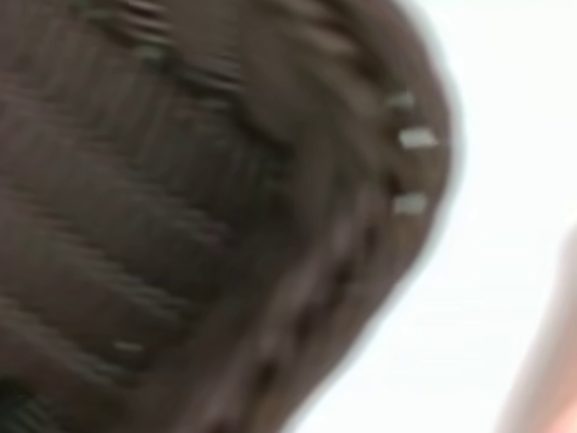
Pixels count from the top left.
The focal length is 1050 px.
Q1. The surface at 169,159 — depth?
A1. Looks like 25.0 cm.

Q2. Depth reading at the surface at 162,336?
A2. Roughly 25.3 cm from the viewpoint.

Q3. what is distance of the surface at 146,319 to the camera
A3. The camera is 25.4 cm from the surface at 146,319.

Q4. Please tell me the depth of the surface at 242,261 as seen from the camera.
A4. 24.9 cm from the camera.

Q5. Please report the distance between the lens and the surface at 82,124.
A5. Depth: 25.1 cm.

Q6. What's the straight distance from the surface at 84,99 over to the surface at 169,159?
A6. They're about 2.4 cm apart.

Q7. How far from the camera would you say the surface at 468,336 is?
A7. Close to 24.8 cm.

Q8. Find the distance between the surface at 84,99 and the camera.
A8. 25.1 cm.

